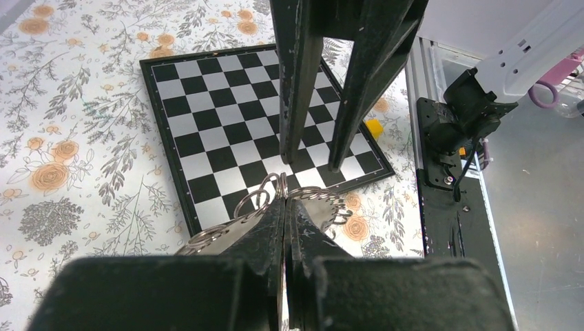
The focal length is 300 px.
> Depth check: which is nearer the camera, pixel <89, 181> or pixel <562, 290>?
That's pixel <89, 181>.
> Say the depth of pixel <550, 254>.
Depth: 48.0 cm.
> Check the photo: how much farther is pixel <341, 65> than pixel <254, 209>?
Roughly 21.0 cm farther from the camera.
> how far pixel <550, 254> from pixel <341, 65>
They're about 49.1 cm apart.
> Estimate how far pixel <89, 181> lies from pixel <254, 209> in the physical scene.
~21.8 cm
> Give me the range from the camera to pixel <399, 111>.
Looks like 57.2 cm.
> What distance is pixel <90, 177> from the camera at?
It's about 38.4 cm away.
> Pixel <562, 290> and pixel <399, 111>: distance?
Roughly 38.5 cm.
